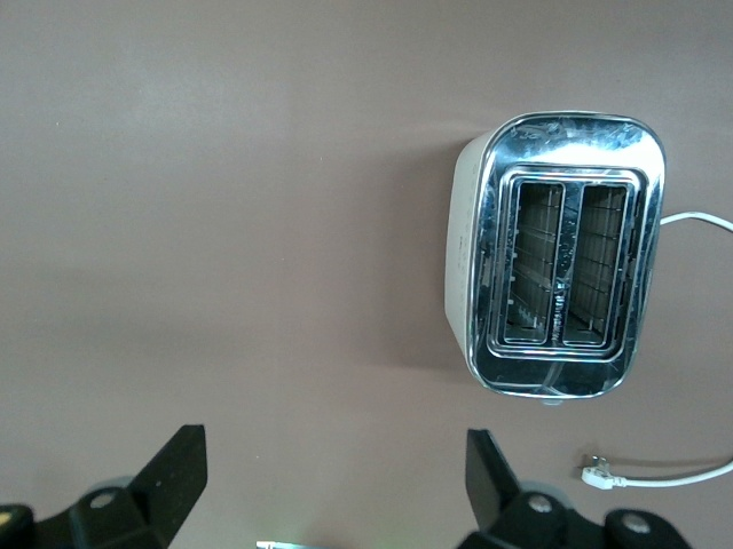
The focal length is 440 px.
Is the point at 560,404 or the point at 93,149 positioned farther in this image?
the point at 560,404

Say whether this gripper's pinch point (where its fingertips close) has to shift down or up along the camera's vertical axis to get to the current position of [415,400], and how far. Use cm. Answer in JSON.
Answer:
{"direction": "down", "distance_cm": 11.0}

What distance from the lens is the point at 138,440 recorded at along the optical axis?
62.7 centimetres

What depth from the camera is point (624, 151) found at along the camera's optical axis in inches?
13.87

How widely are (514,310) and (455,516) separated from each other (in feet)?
1.170

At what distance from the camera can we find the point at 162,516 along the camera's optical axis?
0.118 m

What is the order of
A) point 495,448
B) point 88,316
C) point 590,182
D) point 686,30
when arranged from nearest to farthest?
point 495,448, point 590,182, point 686,30, point 88,316

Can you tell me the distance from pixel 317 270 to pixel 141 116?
28.7 cm

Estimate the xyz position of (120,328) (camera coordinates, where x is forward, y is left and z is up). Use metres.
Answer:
(0.594, 0.335, -0.071)

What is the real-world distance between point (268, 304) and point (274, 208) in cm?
12.5

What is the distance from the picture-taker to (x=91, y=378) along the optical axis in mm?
609

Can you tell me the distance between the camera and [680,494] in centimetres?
61.6

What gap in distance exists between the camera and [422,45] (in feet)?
1.691

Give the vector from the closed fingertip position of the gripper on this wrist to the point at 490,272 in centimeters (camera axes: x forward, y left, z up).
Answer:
(21.5, -11.4, 6.3)

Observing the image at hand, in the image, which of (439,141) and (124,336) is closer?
(439,141)

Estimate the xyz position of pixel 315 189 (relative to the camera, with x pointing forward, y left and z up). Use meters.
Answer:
(0.551, 0.067, 0.108)

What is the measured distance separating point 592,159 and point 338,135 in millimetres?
294

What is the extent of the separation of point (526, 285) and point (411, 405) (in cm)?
25.1

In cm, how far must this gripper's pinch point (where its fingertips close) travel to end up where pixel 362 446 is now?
48.7

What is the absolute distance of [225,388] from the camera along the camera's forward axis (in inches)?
23.86

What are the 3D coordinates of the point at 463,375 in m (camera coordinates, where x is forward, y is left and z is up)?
(0.592, -0.125, -0.133)

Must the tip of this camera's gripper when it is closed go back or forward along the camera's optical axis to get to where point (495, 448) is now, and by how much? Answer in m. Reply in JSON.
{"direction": "back", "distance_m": 0.032}

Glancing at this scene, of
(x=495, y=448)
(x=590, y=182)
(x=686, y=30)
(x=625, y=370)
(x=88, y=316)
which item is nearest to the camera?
(x=495, y=448)

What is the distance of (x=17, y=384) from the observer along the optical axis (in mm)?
613

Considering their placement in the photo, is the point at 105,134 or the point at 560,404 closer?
the point at 105,134

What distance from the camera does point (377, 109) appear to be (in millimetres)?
530

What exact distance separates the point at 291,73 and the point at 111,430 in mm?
546
